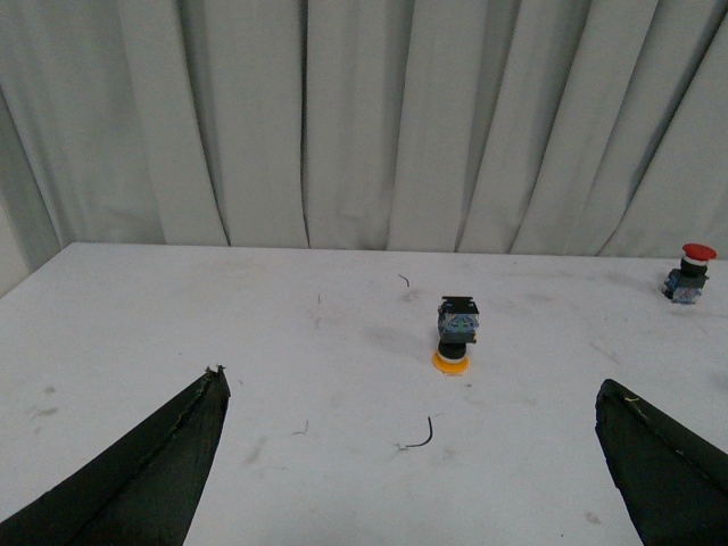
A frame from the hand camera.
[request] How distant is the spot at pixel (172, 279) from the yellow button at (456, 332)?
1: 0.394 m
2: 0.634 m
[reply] 1
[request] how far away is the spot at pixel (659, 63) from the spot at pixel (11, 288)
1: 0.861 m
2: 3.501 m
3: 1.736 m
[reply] 1
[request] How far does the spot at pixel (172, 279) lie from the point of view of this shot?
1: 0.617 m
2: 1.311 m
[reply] 1
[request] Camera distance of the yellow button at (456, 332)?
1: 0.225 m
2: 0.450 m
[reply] 2
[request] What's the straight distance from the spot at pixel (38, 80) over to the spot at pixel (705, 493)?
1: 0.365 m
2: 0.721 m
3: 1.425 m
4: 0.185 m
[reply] 2
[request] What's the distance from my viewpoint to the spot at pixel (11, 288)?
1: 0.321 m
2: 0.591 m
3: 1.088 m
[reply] 2
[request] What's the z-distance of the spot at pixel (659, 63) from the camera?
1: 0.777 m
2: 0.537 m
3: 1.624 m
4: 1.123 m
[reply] 2
